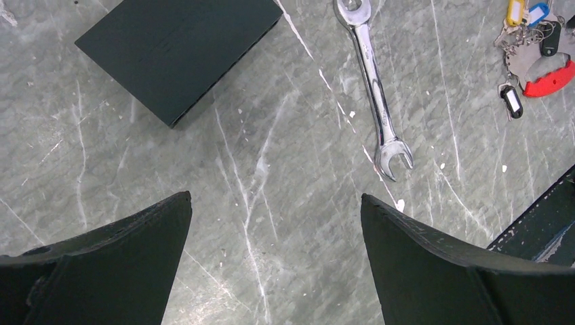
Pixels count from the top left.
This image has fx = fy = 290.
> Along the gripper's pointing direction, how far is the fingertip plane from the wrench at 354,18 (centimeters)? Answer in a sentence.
The fingertips would come level with the wrench at 354,18 after a forward move of 25.5 centimeters.
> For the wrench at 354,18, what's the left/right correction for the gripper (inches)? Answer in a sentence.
Lining my fingers up with the wrench at 354,18 takes a sideways move of 3.1 inches to the right.
